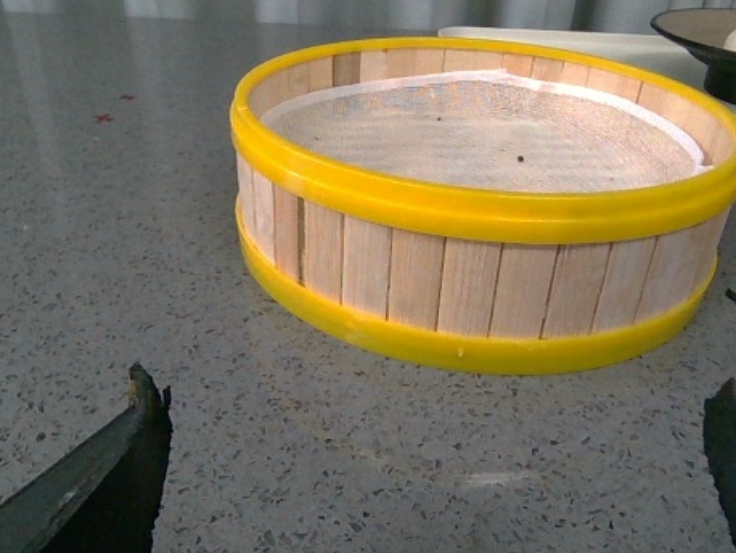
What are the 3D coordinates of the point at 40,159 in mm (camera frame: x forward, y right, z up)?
(370, -189, 67)

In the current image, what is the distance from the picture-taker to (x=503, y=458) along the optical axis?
0.19 metres

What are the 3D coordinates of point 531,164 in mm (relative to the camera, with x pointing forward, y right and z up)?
(317, 81, 55)

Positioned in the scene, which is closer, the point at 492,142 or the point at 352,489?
the point at 352,489

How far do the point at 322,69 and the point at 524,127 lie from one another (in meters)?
0.12

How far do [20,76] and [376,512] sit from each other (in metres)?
0.49

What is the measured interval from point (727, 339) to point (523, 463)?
0.11 metres

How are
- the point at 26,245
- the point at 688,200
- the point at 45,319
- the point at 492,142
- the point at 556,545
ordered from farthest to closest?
the point at 492,142 > the point at 26,245 > the point at 45,319 > the point at 688,200 > the point at 556,545

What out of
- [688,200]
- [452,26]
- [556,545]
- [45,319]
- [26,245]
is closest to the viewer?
[556,545]

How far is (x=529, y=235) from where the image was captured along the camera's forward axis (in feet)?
0.63

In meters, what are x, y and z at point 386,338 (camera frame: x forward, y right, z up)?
(0.225, 0.007, -0.022)

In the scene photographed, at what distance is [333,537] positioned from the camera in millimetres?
165

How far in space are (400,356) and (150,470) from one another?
0.470ft

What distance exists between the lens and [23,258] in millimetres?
279

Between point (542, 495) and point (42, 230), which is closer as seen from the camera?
point (542, 495)

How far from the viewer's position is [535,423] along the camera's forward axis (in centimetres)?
20.4

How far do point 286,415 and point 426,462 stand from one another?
0.153ft

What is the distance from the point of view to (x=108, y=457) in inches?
3.17

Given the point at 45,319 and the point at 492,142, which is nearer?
the point at 45,319

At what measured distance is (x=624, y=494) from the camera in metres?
0.18

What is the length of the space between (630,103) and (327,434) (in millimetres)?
250

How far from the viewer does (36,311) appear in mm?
246

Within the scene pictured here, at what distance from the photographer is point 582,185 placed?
0.30 metres
